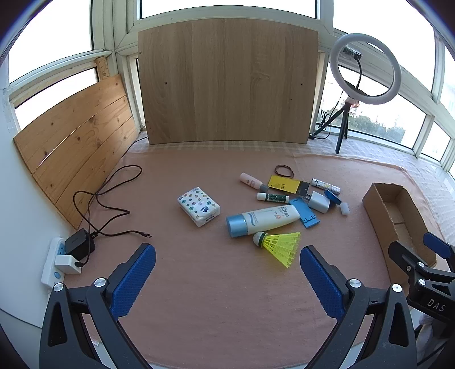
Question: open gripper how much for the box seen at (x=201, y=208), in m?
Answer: 0.054 metres.

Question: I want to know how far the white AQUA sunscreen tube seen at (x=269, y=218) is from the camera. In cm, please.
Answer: 31.1 centimetres.

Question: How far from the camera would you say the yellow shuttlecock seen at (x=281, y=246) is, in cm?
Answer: 25.8 centimetres.

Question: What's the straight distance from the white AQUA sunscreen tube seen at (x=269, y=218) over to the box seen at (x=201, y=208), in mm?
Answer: 127 millimetres.

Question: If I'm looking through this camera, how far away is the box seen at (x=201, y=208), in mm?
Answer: 326 millimetres.

